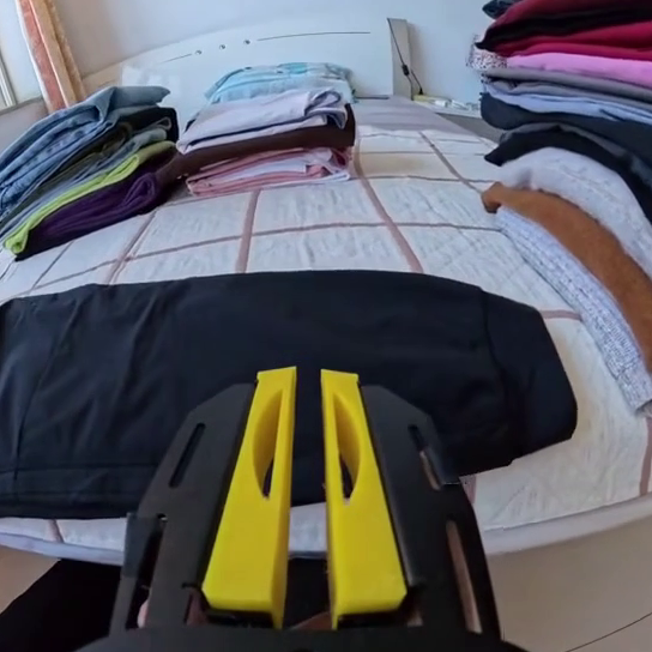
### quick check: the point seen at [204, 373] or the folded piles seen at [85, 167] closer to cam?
point seen at [204, 373]

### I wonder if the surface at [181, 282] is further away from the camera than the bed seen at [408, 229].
no

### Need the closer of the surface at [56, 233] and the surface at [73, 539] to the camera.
surface at [73, 539]

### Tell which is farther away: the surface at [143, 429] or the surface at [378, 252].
surface at [378, 252]

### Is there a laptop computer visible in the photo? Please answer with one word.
No

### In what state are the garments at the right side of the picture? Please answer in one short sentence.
The garments are folded and stacked in a pile.

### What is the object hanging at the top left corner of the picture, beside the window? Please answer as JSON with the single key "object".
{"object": "curtain"}

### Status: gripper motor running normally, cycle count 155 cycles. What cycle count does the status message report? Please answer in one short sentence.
The reported cycle count is 155 cycles.

